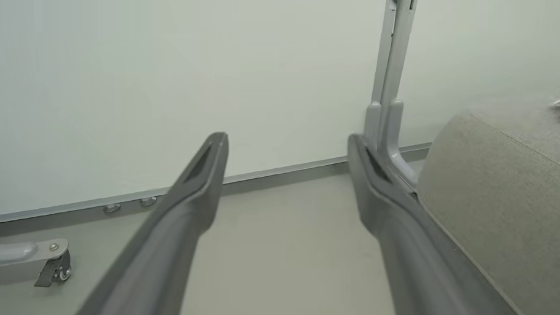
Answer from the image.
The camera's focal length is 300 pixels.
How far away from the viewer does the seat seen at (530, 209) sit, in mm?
~417 mm
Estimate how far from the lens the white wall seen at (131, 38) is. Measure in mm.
~530 mm
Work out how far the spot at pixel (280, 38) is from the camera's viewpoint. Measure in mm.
~611 mm
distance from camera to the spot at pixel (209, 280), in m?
~0.628 m
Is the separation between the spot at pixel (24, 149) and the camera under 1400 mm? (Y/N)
Y
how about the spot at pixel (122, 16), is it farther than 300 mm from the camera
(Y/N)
Y
